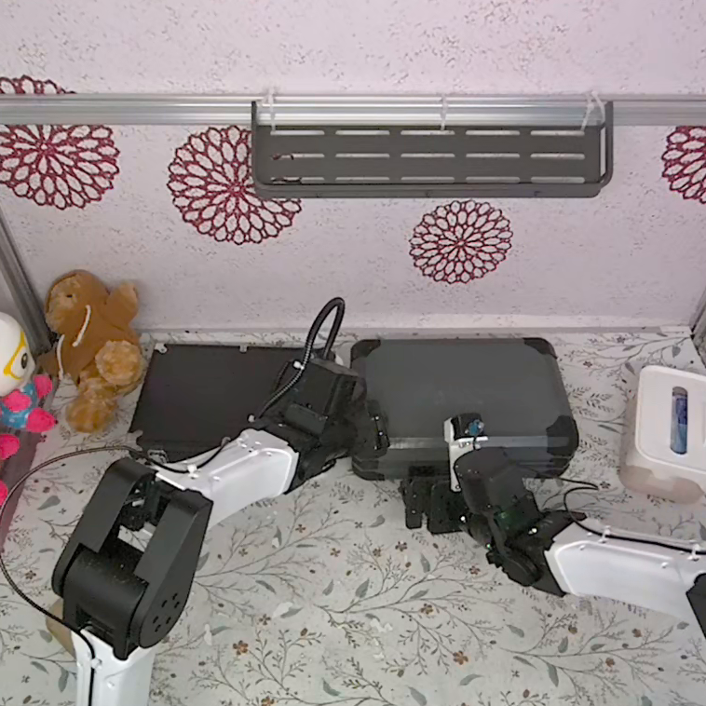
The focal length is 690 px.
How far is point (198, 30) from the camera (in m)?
0.879
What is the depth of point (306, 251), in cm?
115.8
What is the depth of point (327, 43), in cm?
89.8
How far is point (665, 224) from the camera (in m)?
1.119
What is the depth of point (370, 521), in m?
1.005
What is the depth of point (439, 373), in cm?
105.8
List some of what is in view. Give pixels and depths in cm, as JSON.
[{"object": "white tissue box", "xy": [678, 444], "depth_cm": 100.2}, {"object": "brown teddy bear", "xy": [97, 356], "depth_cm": 100.6}]
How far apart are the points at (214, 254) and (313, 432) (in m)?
0.501
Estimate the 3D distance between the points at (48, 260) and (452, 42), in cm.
71.9
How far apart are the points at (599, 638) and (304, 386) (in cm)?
50.7
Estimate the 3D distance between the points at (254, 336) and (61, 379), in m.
0.335
